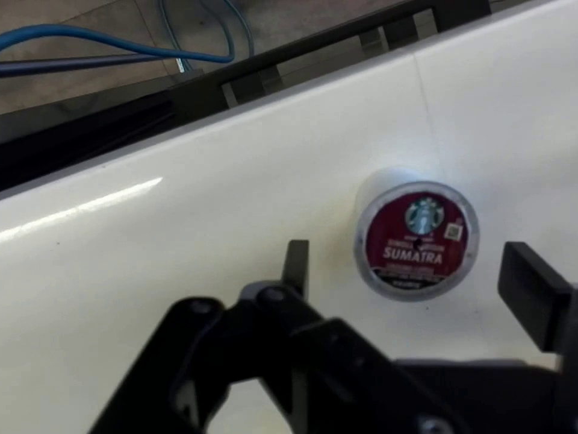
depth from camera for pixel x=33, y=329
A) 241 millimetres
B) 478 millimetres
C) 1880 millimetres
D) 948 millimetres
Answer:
A) 241 millimetres
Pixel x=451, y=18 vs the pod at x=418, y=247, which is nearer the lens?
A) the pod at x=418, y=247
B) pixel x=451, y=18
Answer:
A) the pod at x=418, y=247
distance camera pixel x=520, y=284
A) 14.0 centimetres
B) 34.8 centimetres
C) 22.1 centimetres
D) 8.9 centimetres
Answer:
A) 14.0 centimetres
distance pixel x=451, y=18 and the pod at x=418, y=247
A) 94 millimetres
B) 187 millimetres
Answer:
B) 187 millimetres
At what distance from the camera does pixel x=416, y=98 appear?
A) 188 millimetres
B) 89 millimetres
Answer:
A) 188 millimetres
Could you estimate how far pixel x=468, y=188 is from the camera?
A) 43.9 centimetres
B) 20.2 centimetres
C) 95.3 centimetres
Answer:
B) 20.2 centimetres
